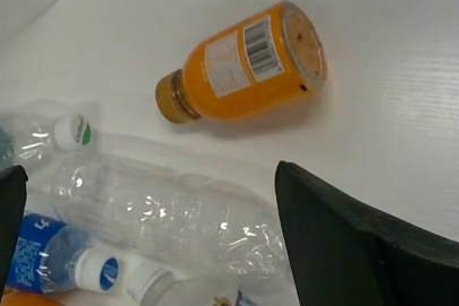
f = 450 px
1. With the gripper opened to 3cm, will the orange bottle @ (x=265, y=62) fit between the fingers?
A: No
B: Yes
A: No
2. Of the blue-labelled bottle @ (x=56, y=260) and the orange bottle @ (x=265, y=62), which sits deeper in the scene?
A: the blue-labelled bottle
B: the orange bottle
A: the blue-labelled bottle
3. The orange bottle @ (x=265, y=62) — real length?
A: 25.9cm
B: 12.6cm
B: 12.6cm
